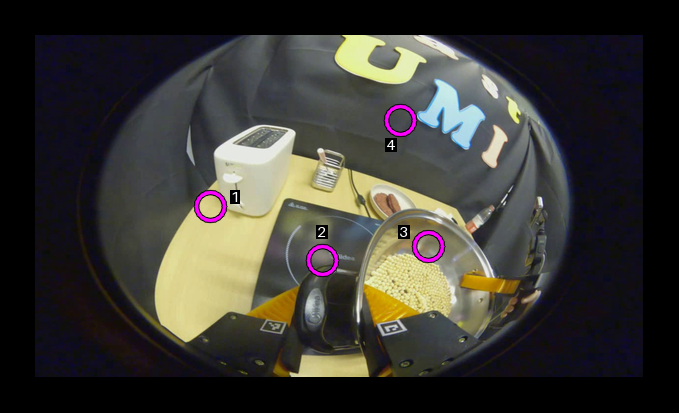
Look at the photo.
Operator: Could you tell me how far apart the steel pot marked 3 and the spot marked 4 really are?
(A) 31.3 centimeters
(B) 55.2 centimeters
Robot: (B) 55.2 centimeters
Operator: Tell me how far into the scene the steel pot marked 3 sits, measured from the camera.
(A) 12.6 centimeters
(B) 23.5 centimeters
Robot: (B) 23.5 centimeters
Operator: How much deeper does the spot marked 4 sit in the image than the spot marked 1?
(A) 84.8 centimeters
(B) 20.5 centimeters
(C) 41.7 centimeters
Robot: (B) 20.5 centimeters
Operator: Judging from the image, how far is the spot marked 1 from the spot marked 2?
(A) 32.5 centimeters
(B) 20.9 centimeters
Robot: (A) 32.5 centimeters
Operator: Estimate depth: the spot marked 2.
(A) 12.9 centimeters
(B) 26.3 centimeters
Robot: (B) 26.3 centimeters
